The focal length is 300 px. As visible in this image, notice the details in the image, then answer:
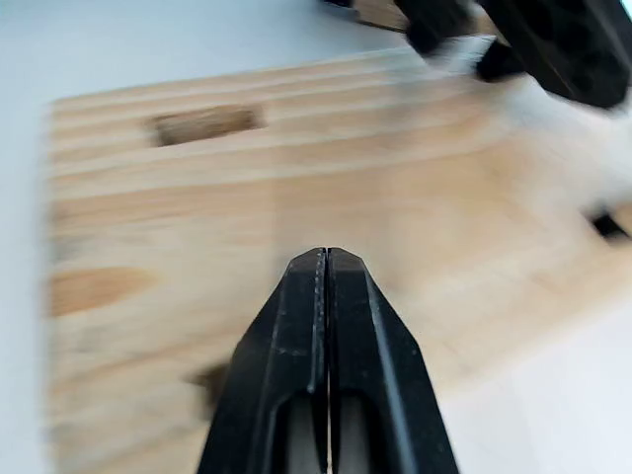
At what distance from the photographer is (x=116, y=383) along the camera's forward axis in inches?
3.42

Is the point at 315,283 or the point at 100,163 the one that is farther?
the point at 100,163

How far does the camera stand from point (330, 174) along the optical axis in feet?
0.419

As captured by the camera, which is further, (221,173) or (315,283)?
(221,173)

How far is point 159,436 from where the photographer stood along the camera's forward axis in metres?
0.081

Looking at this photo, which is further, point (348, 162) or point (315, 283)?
point (348, 162)

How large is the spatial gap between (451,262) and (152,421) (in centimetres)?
10.9

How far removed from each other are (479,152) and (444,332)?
9.0cm

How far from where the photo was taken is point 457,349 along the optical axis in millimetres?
99

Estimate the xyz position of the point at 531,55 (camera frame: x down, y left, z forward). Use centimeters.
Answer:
(-7.1, -7.7, 11.0)

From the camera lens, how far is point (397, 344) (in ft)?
0.200

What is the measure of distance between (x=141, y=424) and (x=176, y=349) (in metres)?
0.021

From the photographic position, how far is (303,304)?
0.218 feet

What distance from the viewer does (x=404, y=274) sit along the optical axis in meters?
0.111

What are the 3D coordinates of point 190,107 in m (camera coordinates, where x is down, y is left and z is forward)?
(-0.065, 0.061, 0.139)

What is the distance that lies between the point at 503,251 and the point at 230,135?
0.403ft

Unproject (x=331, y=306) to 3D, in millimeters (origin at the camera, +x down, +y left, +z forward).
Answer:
(13, -2, 67)

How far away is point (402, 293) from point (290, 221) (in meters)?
0.050

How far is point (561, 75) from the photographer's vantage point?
106 millimetres

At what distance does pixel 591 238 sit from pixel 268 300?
0.136m

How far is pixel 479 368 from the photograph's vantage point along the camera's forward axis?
0.098 metres
